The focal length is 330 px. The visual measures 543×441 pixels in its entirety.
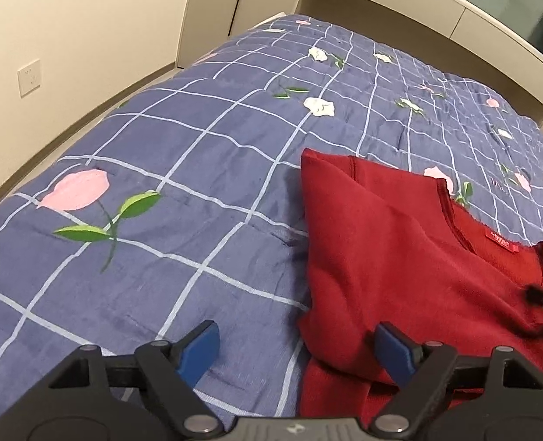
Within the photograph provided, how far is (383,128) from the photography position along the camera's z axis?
15.59 inches

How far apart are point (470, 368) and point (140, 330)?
0.143 m

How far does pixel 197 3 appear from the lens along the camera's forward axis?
134.9cm

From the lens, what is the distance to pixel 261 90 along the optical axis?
0.370 m

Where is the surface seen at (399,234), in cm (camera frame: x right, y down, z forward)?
(8.2, 0.8, 19.8)

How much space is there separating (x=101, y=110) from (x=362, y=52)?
3.464ft

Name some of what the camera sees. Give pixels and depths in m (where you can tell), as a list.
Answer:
- beige headboard shelf [425, 26]: 1.209 m
- socket [29, 77]
- blue checked quilt [188, 192]: 0.222 m

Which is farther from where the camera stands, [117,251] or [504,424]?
[117,251]

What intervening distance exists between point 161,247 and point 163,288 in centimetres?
2.9

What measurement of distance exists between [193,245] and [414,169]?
268 mm

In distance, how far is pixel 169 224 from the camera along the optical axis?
19.9 cm

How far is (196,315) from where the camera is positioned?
0.159 metres

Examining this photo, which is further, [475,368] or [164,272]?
[164,272]

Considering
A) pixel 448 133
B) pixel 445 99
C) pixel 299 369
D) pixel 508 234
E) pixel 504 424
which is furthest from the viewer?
pixel 445 99

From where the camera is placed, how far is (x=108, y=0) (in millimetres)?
873

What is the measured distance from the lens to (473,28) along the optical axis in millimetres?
1080

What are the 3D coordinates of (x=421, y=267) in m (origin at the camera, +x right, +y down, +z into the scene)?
(0.090, 0.028, 0.181)

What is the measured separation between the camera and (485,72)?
49.44 inches
